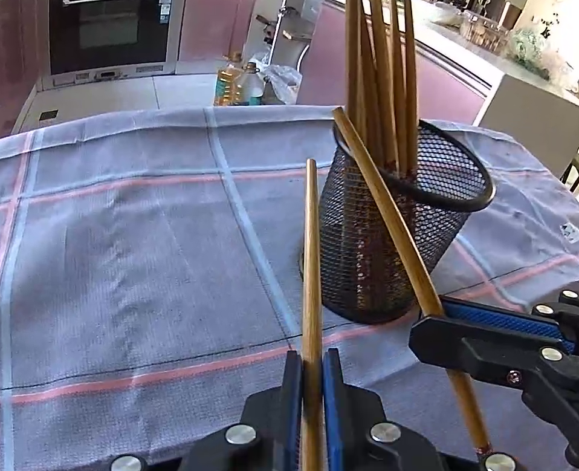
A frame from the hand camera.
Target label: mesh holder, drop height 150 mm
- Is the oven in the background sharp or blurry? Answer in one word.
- Blurry
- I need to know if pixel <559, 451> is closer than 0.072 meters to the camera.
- No.
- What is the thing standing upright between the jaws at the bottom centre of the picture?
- It is a thin wooden stick that looks like a chopstick.
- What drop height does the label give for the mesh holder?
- The label gives a drop height of 150 mm.
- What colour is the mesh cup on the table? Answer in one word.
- Black
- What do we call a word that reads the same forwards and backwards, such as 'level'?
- A word that reads the same in both directions is called a palindrome.
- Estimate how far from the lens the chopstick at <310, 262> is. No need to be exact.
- 0.15 meters.
